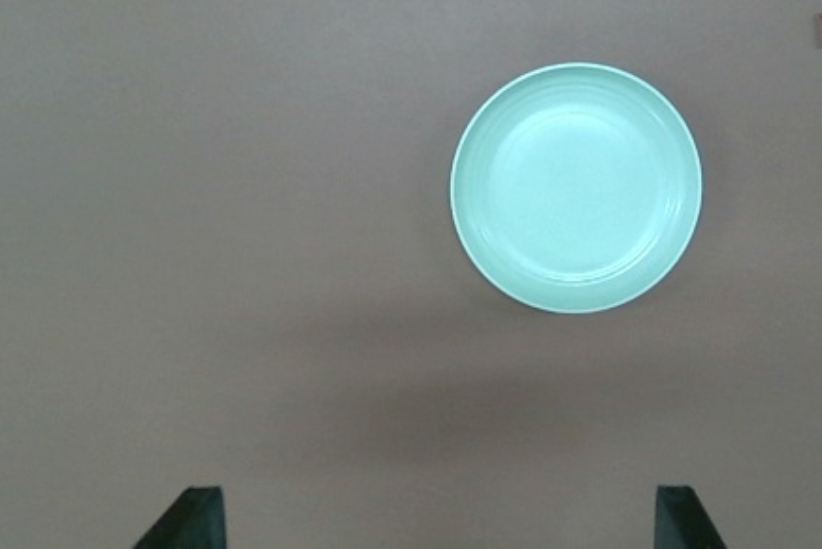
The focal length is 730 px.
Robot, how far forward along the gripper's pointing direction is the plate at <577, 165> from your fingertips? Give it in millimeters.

431mm

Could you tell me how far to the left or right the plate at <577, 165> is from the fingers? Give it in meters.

0.081m right

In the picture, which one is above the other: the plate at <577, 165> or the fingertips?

the plate at <577, 165>

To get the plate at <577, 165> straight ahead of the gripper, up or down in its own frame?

up

